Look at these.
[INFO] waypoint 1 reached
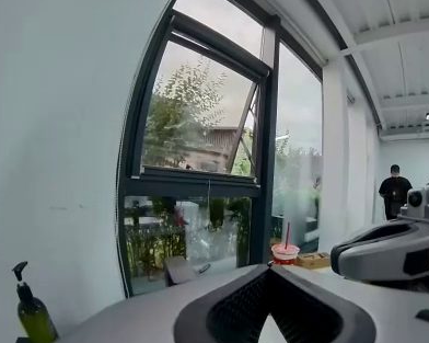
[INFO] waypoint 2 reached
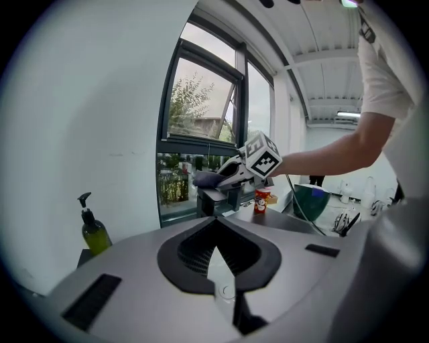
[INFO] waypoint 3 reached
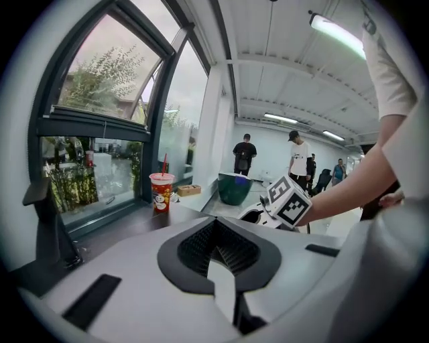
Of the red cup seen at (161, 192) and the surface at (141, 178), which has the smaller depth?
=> red cup seen at (161, 192)
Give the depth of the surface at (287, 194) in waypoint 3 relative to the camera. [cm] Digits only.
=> 15.7
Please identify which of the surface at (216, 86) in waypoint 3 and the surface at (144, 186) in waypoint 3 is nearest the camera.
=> surface at (144, 186) in waypoint 3
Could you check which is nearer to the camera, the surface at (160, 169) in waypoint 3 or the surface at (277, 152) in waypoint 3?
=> surface at (160, 169) in waypoint 3
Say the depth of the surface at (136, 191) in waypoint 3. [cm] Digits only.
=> 79.2
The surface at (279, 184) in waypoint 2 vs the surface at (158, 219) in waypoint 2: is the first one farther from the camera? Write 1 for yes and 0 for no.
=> 1
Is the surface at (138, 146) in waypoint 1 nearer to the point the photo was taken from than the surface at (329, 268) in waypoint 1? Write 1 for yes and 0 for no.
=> 1
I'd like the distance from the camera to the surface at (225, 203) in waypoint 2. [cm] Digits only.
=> 112.1
